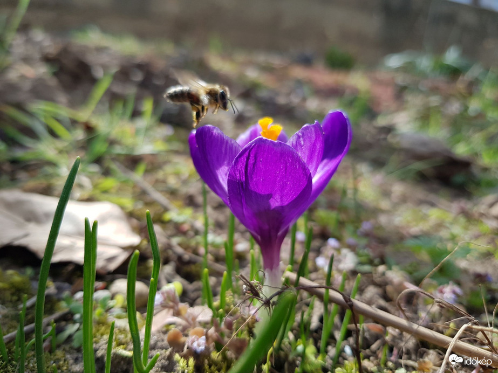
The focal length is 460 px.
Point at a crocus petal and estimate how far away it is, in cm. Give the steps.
Location: (267, 187)
Opposite edges: (263, 244), (272, 140)
Size in the image = √((272 - 263)² + (244 - 140)²) = 104 px
Physical size ≈ 2.7 cm
Distance = focal length × physical size / size in the image = 460 × 2.7 / 104 = 11.9 cm
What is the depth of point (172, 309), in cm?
15.1
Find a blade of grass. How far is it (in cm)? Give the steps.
Location: (151, 286)
Opposite edges: (146, 364), (149, 212)
Size in the image = √((149 - 146)² + (364 - 212)²) = 152 px
Physical size ≈ 3.8 cm
Distance = focal length × physical size / size in the image = 460 × 3.8 / 152 = 11.5 cm
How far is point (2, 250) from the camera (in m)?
0.17
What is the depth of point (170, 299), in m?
0.15
